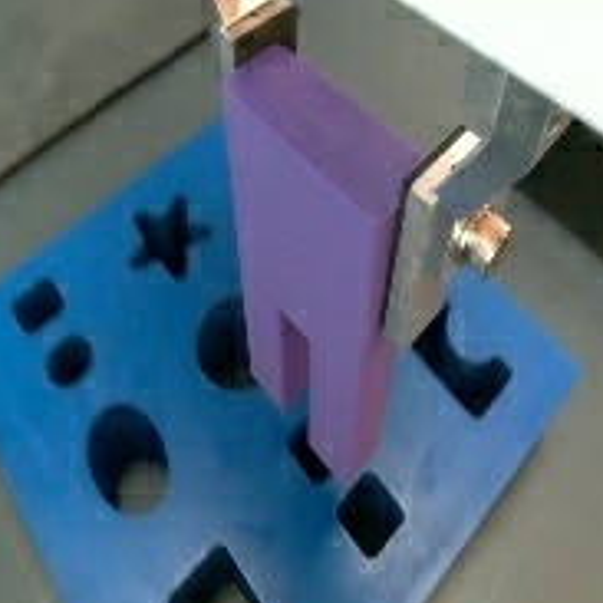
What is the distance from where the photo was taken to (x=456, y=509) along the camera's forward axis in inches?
8.66

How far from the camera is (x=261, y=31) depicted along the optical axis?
0.481 ft

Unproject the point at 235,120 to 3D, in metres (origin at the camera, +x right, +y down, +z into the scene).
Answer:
(-0.018, -0.037, 0.142)

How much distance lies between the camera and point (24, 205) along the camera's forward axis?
35.9 centimetres

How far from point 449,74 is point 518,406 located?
0.261 meters

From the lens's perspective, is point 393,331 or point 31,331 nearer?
point 393,331

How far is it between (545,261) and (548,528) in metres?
0.140

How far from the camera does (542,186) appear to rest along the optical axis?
14.21 inches

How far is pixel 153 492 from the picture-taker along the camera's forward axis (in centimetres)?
26.9

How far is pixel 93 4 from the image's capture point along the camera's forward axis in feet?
1.290

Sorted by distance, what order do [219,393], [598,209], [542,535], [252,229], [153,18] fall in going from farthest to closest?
[153,18], [598,209], [542,535], [219,393], [252,229]

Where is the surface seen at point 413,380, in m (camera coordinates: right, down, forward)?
(0.054, 0.029, 0.248)

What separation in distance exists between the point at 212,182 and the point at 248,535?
0.157 m

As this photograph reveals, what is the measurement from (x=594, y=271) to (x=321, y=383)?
25.8 centimetres

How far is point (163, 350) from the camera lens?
9.91 inches

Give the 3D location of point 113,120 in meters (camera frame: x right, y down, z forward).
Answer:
(-0.144, -0.104, 0.399)

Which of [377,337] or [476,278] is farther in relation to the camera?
[476,278]

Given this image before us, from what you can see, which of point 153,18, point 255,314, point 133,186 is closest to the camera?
point 255,314

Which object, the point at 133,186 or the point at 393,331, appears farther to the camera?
the point at 133,186

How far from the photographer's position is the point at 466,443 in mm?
234

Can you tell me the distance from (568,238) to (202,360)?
0.258 metres

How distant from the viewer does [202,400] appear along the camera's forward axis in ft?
0.788

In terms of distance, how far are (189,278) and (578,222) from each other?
0.855 feet
